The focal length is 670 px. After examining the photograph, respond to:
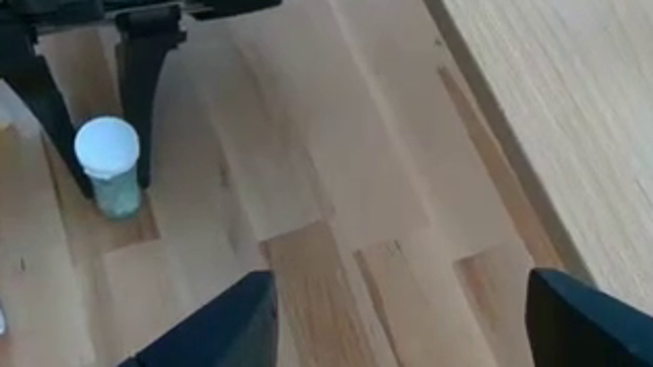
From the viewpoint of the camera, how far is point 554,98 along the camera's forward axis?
0.728ft

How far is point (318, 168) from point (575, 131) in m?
0.17

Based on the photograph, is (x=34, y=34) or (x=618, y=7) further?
(x=34, y=34)

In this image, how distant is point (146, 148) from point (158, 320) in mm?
83

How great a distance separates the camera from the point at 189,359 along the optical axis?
74 millimetres

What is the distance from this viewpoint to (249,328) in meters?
0.08

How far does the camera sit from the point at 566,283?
0.10 meters

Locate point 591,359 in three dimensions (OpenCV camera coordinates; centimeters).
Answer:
(3.3, 2.2, 8.3)

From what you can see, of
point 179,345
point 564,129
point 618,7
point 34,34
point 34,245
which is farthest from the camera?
point 34,245

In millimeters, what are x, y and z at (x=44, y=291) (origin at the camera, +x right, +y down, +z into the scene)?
(-133, 51, 323)

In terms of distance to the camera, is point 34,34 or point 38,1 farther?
point 34,34

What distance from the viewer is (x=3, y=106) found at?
35.5 cm

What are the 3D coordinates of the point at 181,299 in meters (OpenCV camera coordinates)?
(-0.070, 0.056, 0.327)

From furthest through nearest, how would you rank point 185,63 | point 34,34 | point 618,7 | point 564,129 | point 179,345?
1. point 185,63
2. point 34,34
3. point 618,7
4. point 564,129
5. point 179,345

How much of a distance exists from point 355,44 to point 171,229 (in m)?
0.15

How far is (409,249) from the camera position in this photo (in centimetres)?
34.9

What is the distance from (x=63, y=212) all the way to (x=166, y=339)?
11.08 inches

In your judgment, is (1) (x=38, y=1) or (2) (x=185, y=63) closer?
(1) (x=38, y=1)

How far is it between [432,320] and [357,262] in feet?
0.15

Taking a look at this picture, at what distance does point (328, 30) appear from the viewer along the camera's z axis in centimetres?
40.0

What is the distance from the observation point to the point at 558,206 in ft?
0.68

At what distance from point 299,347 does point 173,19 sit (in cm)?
16.6

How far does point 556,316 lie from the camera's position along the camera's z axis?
9.2cm
